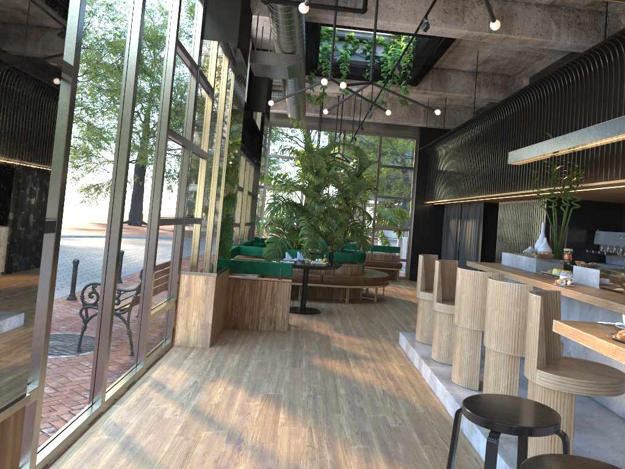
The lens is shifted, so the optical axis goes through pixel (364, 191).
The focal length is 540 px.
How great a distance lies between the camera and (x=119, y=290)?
4.05 meters

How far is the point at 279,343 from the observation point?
614 centimetres

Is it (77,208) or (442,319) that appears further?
(442,319)

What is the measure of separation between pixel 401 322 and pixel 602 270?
4077 mm

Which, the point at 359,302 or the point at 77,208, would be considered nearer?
the point at 77,208

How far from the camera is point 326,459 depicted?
130 inches

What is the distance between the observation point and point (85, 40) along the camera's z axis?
3112mm

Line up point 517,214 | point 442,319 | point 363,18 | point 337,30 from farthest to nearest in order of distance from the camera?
1. point 337,30
2. point 517,214
3. point 363,18
4. point 442,319

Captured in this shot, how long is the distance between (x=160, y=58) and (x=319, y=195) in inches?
256

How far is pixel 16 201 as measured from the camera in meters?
1.69

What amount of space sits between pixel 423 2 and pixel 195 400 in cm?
527

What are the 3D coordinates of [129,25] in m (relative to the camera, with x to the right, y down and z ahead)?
(-1.65, -1.16, 3.79)

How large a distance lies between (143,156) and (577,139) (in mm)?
3856

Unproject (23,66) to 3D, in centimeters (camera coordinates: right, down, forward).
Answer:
(-105, -38, 167)

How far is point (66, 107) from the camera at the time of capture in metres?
2.84

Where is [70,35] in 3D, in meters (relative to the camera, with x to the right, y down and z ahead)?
(-1.55, -0.82, 2.86)

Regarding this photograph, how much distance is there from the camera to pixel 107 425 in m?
3.53

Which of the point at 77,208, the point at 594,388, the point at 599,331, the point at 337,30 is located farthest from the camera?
the point at 337,30

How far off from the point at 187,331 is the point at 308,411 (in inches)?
85.8

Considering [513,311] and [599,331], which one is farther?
[513,311]

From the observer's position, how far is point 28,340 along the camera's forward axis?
1.84m

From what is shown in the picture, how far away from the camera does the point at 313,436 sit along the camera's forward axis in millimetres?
3623

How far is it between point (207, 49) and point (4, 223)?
4.58 metres
